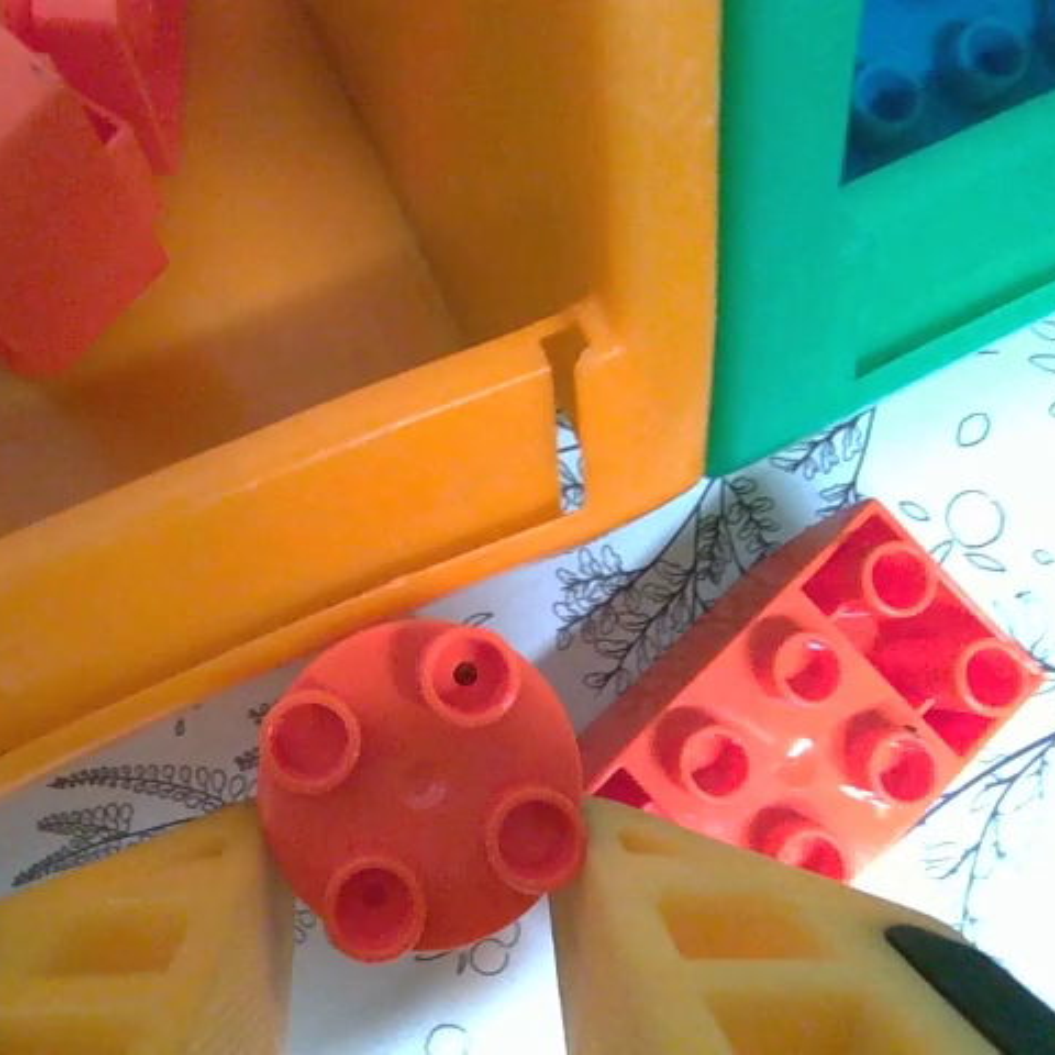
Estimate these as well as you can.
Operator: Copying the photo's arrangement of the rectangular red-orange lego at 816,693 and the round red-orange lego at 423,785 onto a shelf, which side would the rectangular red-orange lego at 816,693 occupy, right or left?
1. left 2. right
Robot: 2
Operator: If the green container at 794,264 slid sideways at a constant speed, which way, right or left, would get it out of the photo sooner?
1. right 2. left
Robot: 1
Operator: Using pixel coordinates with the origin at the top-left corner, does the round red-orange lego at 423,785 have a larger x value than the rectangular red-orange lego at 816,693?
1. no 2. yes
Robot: 1
